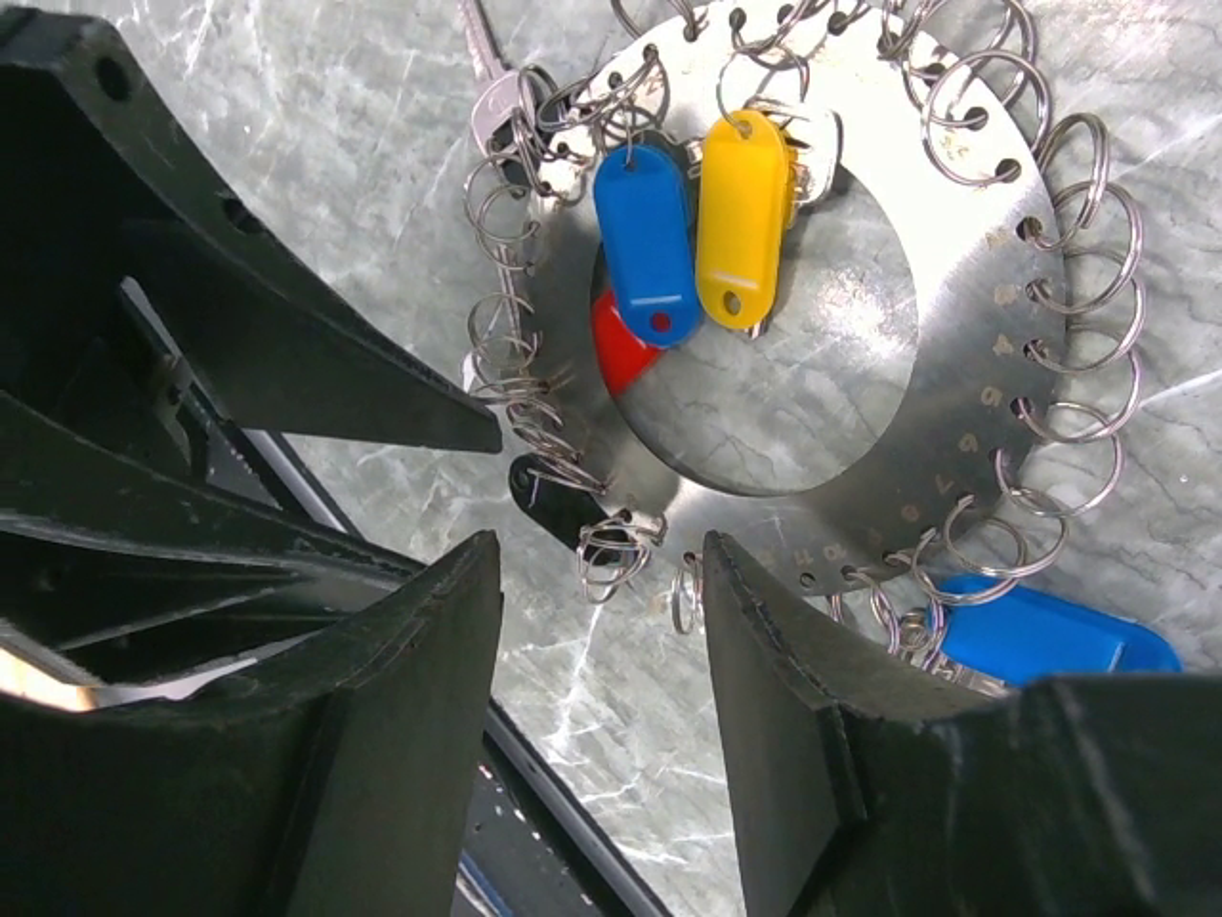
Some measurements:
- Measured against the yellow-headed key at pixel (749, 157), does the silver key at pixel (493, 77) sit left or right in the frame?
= left
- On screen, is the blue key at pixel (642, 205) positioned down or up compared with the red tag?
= up
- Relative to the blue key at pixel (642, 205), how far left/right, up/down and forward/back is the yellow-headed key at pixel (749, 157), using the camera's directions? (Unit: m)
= 0.022 to the right, 0.004 up, 0.019 back
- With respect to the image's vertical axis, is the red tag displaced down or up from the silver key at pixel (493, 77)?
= down
